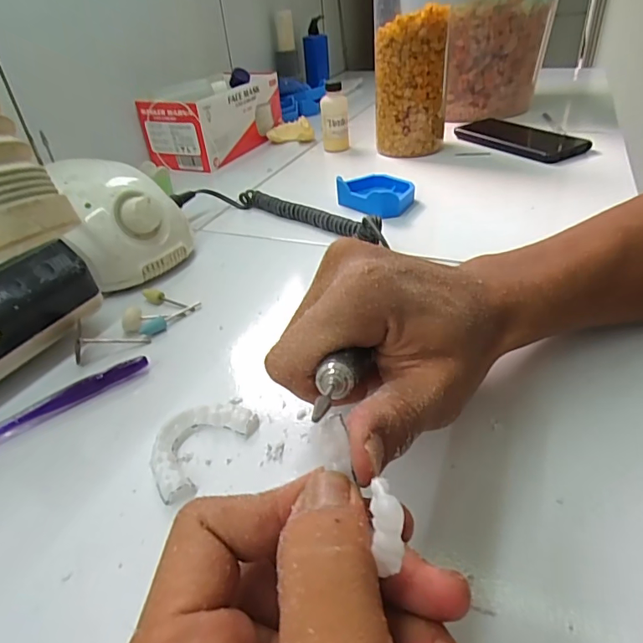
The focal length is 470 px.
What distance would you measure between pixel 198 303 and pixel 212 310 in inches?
0.49

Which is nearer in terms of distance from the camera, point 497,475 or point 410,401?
point 410,401

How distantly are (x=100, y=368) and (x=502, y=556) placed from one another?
0.262 m

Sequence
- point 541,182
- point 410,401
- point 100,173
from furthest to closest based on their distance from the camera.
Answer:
point 541,182
point 100,173
point 410,401

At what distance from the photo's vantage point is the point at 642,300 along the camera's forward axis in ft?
0.880

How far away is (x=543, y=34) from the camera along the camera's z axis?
2.189 feet

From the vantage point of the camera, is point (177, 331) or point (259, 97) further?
point (259, 97)

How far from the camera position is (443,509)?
8.28 inches

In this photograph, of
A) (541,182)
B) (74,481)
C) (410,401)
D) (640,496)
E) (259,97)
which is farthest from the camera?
(259,97)

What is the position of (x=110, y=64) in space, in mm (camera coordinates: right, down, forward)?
(-278, -338, 619)

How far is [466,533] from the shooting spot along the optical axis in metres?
0.201

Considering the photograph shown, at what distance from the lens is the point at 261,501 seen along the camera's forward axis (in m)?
0.143

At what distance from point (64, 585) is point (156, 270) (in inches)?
9.78

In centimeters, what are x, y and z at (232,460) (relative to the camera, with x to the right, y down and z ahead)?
(-4.6, 7.1, 24.2)

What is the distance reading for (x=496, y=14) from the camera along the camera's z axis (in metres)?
0.630

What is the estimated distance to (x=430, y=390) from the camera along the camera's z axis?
7.18 inches

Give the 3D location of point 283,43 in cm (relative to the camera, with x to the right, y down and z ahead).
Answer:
(-7.1, -51.9, 87.4)

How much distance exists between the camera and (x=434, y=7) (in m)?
0.512

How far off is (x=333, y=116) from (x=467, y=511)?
551mm

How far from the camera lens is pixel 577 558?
0.624ft

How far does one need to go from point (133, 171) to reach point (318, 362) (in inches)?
12.42

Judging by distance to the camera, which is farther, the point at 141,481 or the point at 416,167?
the point at 416,167

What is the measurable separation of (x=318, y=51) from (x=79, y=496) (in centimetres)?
97.3
